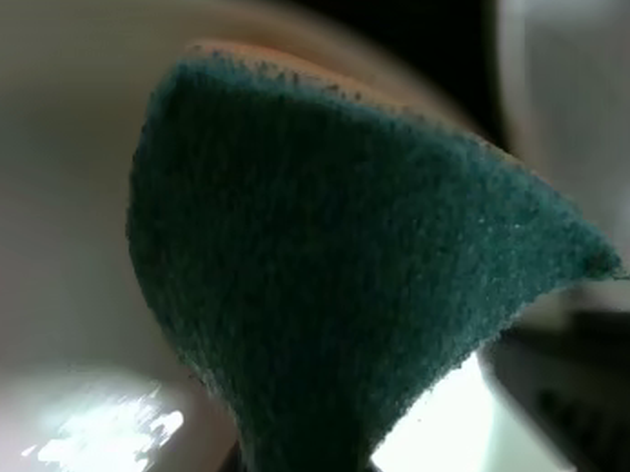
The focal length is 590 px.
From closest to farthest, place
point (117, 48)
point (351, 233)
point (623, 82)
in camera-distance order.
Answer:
point (351, 233) → point (117, 48) → point (623, 82)

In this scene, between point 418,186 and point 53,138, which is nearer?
point 418,186

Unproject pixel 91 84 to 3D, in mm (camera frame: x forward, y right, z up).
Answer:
(97, -37, 25)

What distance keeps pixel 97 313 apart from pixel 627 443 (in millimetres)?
103

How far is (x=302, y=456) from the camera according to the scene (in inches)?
2.84

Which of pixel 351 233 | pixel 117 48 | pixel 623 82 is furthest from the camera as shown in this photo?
pixel 623 82

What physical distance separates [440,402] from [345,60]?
0.078 meters

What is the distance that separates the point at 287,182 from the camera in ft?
0.236

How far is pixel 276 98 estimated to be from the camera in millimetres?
73

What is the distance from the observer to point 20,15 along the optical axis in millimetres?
88

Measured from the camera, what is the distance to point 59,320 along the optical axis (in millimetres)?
109

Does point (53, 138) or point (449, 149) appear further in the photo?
point (53, 138)

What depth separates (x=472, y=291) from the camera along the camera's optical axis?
7.8 cm

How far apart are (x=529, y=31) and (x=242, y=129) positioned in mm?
76

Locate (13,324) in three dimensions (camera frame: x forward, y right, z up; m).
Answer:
(0.107, -0.056, -0.016)

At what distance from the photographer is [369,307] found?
73mm

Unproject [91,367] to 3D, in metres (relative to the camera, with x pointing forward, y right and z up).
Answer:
(0.113, -0.044, -0.026)

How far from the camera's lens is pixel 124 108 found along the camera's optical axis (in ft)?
0.321

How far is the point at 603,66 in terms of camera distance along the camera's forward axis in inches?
5.09

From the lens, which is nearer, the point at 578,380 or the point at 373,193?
the point at 373,193

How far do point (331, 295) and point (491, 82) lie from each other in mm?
72

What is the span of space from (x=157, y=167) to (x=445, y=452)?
102 millimetres

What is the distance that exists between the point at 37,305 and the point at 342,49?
0.073 metres
